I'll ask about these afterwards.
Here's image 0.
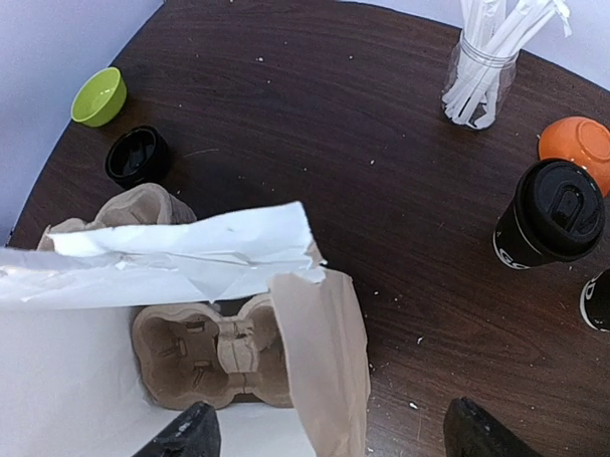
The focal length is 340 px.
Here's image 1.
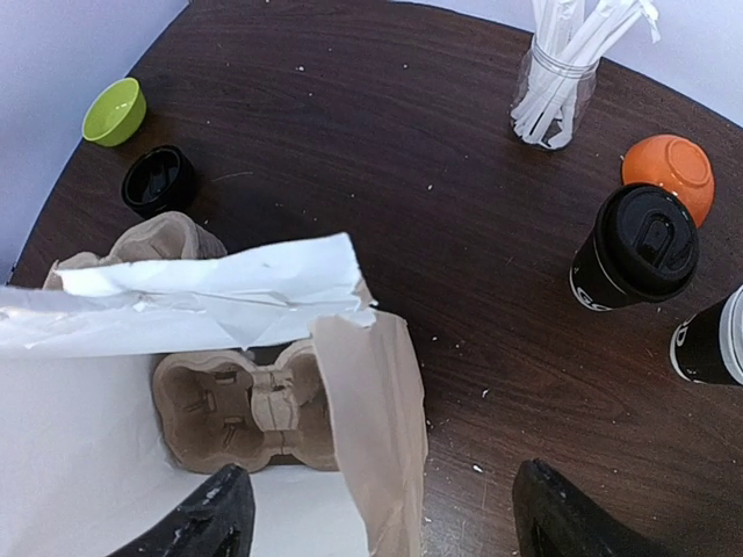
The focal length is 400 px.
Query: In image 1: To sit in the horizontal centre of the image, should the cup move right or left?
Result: Left
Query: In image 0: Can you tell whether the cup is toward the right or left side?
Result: Right
